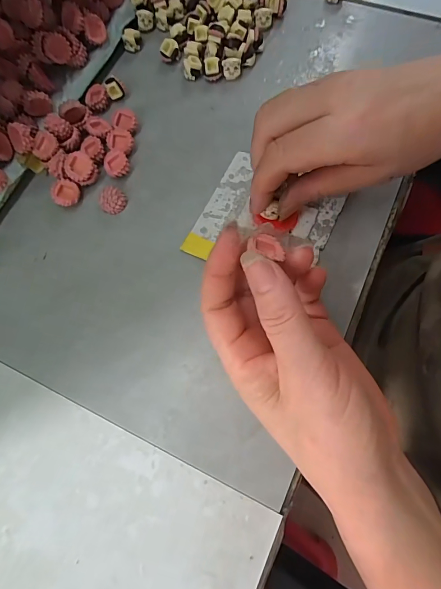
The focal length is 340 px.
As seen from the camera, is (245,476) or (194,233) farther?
(194,233)

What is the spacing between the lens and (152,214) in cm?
25.3

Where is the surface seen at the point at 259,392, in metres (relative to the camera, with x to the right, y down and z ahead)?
(0.019, 0.048, 0.165)

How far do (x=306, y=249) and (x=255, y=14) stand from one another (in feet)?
0.836

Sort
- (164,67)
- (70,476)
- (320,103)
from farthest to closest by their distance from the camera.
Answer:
(164,67) → (70,476) → (320,103)

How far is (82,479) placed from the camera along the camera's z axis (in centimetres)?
19.9

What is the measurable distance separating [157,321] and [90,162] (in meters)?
0.128

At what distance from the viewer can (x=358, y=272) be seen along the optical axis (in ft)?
0.760

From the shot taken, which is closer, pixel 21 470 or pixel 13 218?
pixel 21 470

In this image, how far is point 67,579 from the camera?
0.610ft

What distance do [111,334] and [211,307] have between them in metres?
0.086

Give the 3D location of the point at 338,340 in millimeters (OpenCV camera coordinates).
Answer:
(69, 27, 197)

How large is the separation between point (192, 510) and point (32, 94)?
30.6 centimetres

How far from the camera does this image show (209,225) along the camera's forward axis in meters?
0.244

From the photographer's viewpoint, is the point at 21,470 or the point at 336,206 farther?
the point at 336,206

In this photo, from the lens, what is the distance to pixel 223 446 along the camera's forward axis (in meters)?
0.202

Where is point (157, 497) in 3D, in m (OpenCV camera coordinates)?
(-0.036, 0.118, 0.196)

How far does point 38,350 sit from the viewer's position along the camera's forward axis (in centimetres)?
22.5

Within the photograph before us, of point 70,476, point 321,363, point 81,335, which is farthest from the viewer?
point 81,335

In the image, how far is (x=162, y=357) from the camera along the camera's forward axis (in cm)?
22.0

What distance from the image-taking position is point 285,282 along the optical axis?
15.7 cm

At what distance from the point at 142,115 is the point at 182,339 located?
192mm

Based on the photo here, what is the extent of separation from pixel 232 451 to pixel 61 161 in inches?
9.20
